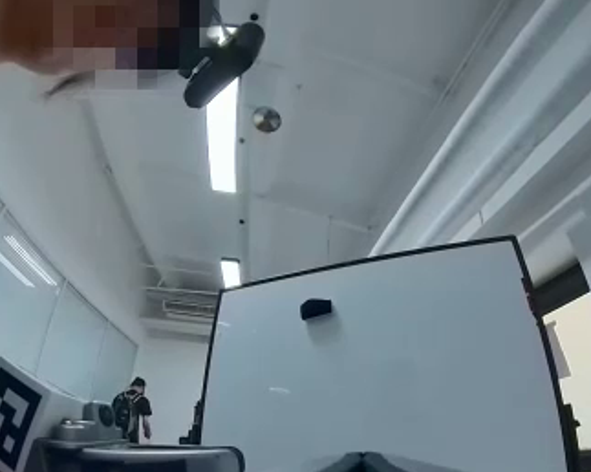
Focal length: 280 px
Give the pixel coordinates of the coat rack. Coat rack not found.
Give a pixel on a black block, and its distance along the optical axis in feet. (313, 310), 3 feet
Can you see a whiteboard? Yep.
